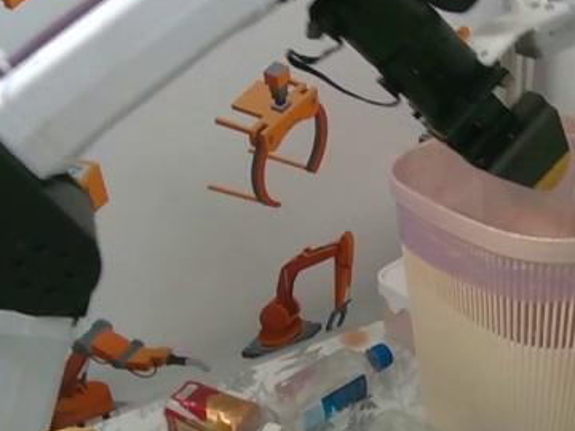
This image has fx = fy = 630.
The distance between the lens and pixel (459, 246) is 19.4 in.
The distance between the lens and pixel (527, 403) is 20.1 in.
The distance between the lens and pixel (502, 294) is 18.6 in.
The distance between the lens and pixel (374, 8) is 15.6 in.
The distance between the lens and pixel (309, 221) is 34.2 in.
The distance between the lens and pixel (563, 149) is 16.3 in.
